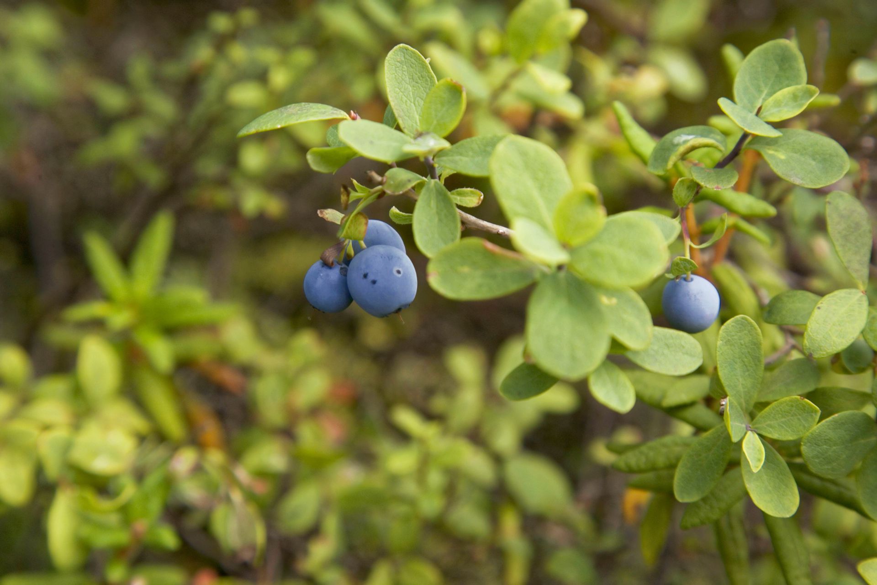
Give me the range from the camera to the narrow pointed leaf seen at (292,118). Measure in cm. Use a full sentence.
The range from the camera to the narrow pointed leaf seen at (292,118) is 10.9 cm.

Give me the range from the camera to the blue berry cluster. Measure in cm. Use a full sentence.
The range from the camera to the blue berry cluster is 11.5 cm.

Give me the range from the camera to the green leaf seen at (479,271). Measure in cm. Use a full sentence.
The range from the camera to the green leaf seen at (479,271) is 10.4 cm.

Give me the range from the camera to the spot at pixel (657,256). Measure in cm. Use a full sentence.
The range from the camera to the spot at pixel (657,256) is 9.9 cm.

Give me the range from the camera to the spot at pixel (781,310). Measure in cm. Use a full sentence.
The range from the camera to the spot at pixel (781,310) is 13.7 cm.

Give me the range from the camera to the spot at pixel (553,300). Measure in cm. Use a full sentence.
The range from the camera to the spot at pixel (553,300) is 10.1 cm.

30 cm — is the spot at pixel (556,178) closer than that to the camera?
Yes.

